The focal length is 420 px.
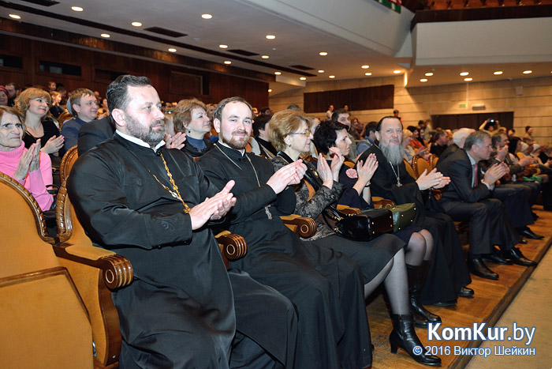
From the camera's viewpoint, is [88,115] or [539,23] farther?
[539,23]

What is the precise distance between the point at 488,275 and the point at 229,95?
11.2 metres

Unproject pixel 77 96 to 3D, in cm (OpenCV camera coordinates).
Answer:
(-191, -84, 408)

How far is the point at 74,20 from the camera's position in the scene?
27.9 feet

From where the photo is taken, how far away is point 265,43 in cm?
1036

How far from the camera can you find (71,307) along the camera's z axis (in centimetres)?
161

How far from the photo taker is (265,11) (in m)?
7.96

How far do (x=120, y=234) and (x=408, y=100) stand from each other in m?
15.2

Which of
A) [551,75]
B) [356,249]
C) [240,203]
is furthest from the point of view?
[551,75]

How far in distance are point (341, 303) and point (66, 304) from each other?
1.20 m

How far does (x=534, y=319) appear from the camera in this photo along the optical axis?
3.01 metres

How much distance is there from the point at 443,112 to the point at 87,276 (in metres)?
15.2

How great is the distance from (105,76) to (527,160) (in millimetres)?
9603

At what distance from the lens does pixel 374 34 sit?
34.2ft

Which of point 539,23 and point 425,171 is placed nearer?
point 425,171

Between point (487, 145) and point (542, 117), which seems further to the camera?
point (542, 117)

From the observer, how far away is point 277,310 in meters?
1.70

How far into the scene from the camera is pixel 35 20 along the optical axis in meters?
8.61

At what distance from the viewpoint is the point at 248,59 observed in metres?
12.4

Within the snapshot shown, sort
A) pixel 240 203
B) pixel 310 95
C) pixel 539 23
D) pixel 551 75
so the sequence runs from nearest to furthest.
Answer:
pixel 240 203
pixel 539 23
pixel 551 75
pixel 310 95

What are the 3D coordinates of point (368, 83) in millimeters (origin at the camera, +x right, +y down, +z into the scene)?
(3414, -3719, 15617)

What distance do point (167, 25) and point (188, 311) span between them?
28.0 ft

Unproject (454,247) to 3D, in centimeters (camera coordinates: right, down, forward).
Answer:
(137, 48, 325)
